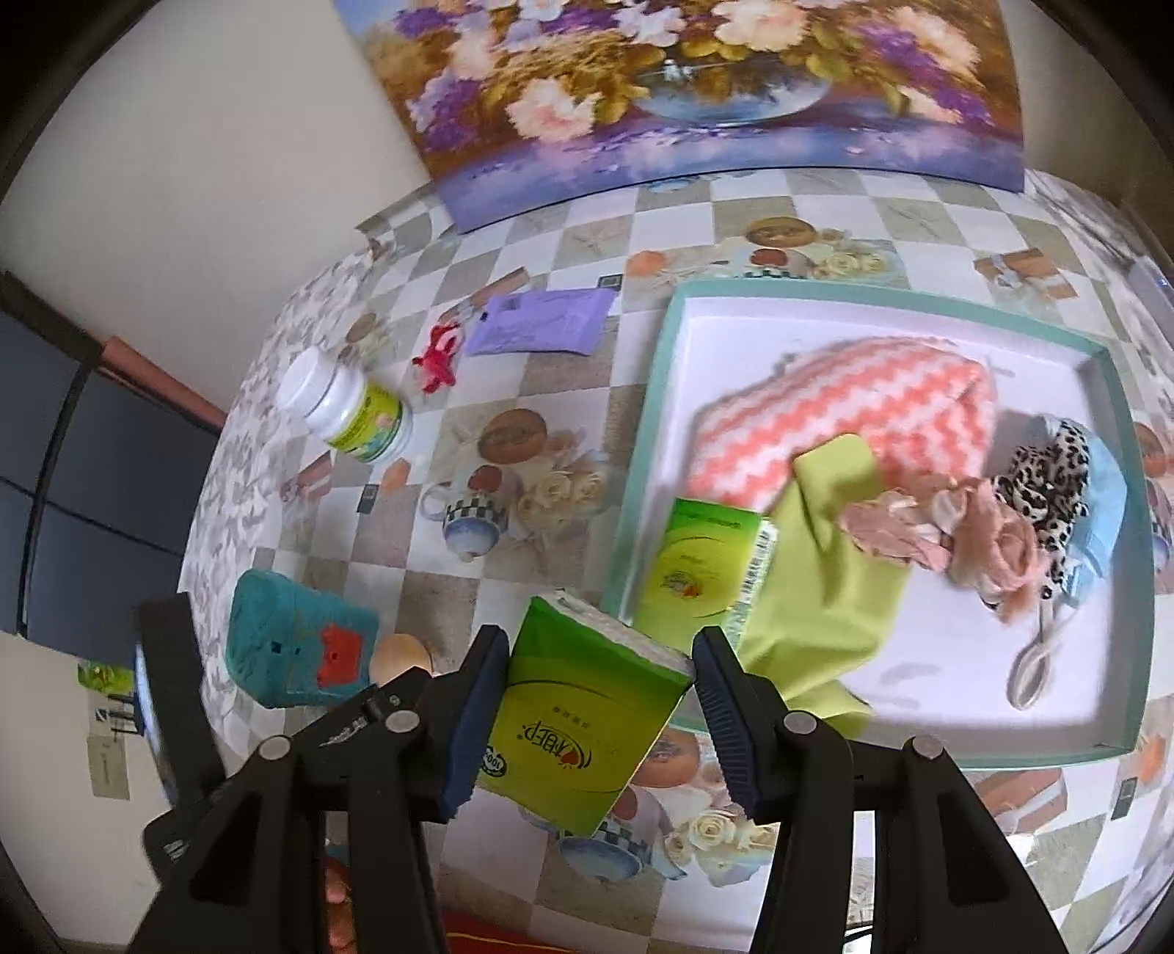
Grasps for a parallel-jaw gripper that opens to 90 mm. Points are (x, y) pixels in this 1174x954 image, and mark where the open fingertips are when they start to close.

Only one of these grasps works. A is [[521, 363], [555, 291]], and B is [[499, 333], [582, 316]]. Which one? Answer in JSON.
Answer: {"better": "A", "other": "too_narrow"}

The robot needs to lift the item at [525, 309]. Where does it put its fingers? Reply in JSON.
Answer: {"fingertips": [[502, 368], [551, 287]]}

